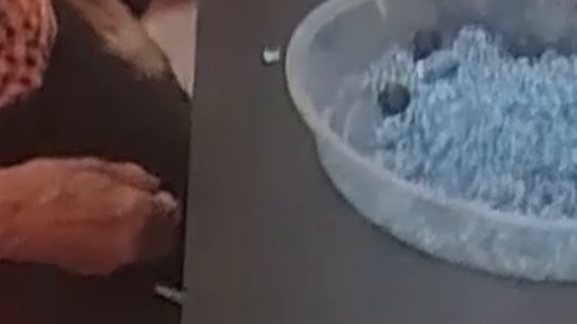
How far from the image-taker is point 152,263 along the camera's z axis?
760 mm

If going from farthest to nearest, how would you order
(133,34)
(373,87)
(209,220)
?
1. (133,34)
2. (373,87)
3. (209,220)

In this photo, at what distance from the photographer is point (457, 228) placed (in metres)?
0.501

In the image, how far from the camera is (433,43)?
664mm

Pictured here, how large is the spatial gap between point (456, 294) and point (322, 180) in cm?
7.6

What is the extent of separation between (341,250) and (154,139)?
360 mm

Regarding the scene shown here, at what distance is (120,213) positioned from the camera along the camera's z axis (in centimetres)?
76.6

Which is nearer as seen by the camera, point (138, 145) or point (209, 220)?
point (209, 220)

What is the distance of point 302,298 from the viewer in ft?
1.633

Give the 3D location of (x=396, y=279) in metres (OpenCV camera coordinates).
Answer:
(0.045, 0.049, 0.497)

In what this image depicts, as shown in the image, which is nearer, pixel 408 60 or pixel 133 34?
pixel 408 60

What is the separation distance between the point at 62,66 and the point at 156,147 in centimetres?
9.2

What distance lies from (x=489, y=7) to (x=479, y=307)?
22.8 centimetres

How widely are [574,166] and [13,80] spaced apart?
0.456 meters

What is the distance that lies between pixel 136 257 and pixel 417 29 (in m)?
0.230

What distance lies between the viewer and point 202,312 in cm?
48.9

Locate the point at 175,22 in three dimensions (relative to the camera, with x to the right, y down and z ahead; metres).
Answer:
(-0.212, -0.265, 2.272)

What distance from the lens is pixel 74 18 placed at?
100.1 centimetres

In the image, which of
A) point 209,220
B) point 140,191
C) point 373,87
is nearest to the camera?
point 209,220

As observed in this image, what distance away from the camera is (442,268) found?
0.500 meters

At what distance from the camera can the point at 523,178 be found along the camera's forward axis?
20.50 inches

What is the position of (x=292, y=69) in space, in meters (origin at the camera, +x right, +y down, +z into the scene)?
(0.002, -0.047, 0.605)

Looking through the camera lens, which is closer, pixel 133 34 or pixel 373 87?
pixel 373 87
